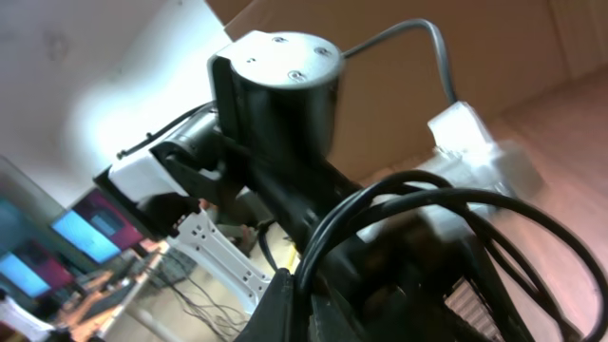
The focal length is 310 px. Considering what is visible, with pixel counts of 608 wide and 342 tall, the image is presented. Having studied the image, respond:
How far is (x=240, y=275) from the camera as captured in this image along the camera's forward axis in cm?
46.8

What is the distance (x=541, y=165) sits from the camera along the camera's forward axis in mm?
598

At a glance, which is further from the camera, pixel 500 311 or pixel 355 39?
pixel 355 39

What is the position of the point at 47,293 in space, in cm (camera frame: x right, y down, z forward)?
(-142.4, 69.0, 171.2)

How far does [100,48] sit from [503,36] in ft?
9.50

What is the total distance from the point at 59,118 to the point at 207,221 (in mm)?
3316

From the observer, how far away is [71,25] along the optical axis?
97.04 inches

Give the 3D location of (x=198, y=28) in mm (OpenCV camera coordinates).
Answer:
(-788, -1092, 2353)

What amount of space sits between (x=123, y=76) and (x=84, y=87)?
0.43 m

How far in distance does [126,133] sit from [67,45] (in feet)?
2.75

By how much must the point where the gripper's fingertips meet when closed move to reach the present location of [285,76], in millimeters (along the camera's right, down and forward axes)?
(-7, -81, 57)

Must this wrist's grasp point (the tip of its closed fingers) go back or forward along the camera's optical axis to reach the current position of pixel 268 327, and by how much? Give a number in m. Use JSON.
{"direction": "back", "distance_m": 0.035}

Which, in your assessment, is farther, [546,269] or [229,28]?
[229,28]

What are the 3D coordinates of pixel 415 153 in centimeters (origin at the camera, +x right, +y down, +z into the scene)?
(34.4, -5.0, 92.3)

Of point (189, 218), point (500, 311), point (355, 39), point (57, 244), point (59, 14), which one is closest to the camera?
point (500, 311)

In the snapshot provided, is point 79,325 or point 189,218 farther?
point 79,325

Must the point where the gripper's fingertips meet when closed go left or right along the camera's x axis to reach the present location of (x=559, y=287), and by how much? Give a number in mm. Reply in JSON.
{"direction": "right", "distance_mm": 355}

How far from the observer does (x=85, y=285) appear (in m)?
1.80

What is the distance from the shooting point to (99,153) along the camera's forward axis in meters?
3.07

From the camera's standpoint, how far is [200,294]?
104.51 inches

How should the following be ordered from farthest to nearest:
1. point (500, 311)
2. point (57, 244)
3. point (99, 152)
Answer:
point (99, 152) > point (57, 244) > point (500, 311)

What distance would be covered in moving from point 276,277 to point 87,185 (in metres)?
3.96

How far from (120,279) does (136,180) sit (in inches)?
61.79

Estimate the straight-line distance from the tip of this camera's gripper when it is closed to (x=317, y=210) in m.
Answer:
0.09

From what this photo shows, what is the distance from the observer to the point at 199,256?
445mm

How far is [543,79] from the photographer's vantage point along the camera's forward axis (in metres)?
0.75

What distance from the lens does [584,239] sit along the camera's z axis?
44.6cm
